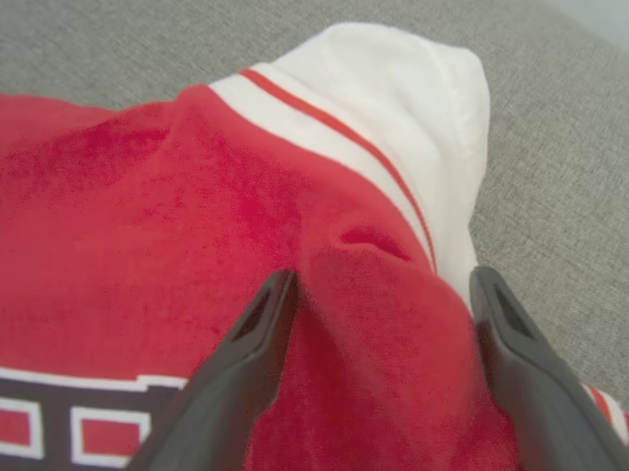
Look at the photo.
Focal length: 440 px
Q1. If I'm looking through this camera, how far away is point (583, 50)?
A1. About 167 mm from the camera.

Q2. Is point (620, 467) nearer than 100 mm to the camera or not? (yes/no)
A2. yes

Q3. Of point (160, 56) and point (11, 165), is the latter farther from the camera? (yes/no)
A3. no

Q4. What is the distance between the camera and point (310, 86)?
A4. Roughly 125 mm.

Q5. What is the Euclidean distance between point (83, 292) and point (19, 142)?
A5. I'd say 49 mm.

Q6. Report the depth value at point (83, 292).
A6. Its depth is about 114 mm.

